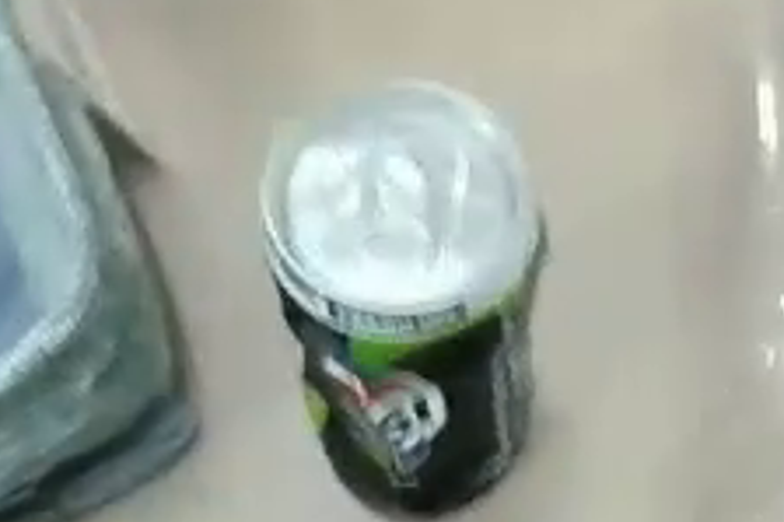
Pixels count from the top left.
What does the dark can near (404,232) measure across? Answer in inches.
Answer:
2.1
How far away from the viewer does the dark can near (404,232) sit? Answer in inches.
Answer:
9.8
